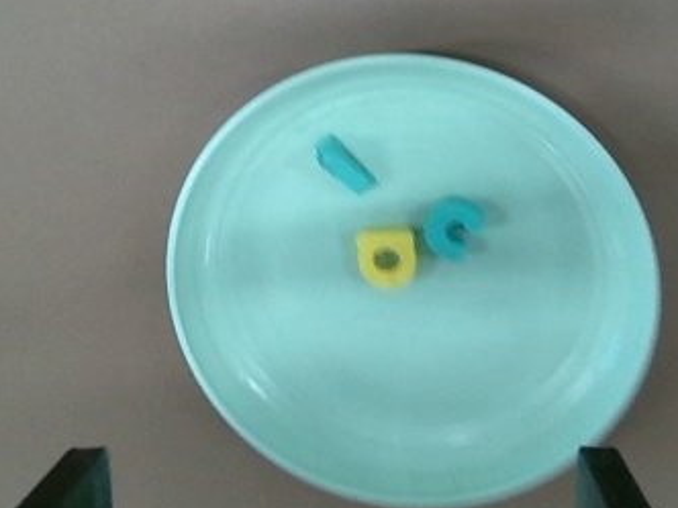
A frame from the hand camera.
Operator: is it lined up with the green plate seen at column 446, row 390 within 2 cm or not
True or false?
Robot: False
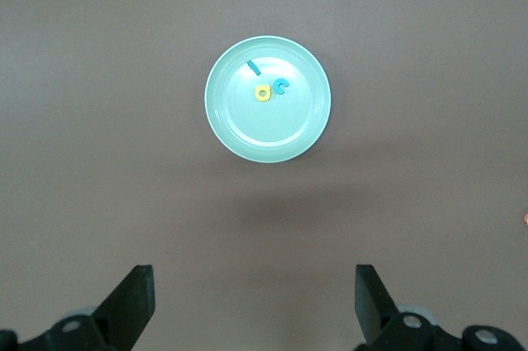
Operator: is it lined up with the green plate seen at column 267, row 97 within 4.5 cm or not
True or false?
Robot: False
